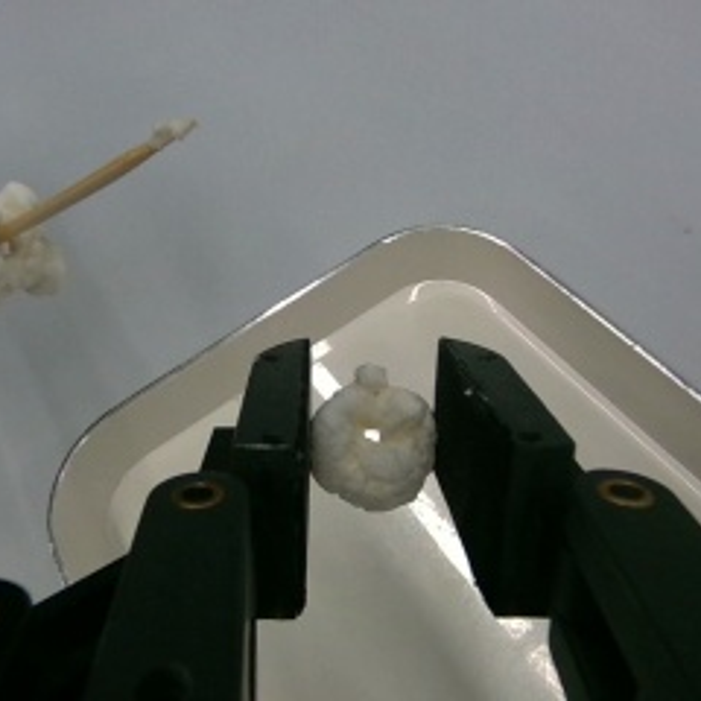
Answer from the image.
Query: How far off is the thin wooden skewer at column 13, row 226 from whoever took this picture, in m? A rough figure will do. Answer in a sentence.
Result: The thin wooden skewer at column 13, row 226 appears at a camera distance of 0.12 m.
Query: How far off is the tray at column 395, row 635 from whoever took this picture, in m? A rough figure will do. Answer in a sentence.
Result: The tray at column 395, row 635 appears at a camera distance of 0.15 m.
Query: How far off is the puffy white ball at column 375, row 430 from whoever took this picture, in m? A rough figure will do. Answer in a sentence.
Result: The puffy white ball at column 375, row 430 appears at a camera distance of 0.09 m.
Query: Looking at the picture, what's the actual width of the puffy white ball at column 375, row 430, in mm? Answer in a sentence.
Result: The span of the puffy white ball at column 375, row 430 from edge to edge is 17 mm.
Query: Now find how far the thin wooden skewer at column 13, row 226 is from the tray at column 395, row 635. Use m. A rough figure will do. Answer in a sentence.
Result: The real-world distance between the tray at column 395, row 635 and the thin wooden skewer at column 13, row 226 is approximately 0.12 m.
